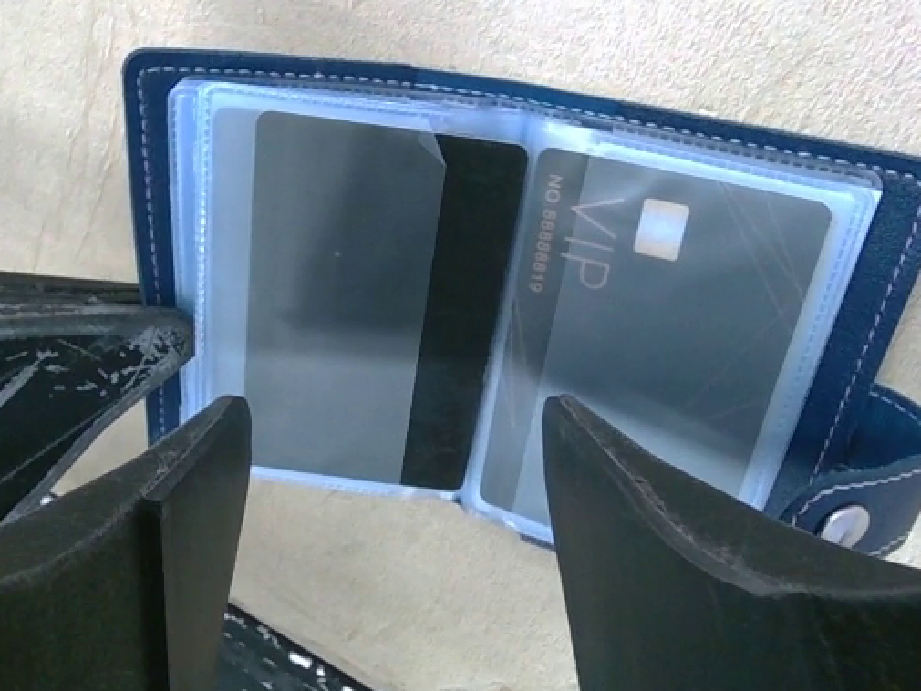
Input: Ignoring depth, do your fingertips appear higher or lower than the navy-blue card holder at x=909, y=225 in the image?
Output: Lower.
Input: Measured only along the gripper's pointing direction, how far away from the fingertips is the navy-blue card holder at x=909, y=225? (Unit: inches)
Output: 0.7
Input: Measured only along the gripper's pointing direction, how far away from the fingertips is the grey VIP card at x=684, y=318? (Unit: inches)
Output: 0.6
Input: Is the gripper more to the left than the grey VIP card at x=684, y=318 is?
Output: Yes.
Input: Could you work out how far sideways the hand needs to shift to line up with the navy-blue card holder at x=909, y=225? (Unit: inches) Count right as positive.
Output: +3.5
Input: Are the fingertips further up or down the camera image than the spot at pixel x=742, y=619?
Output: Up.
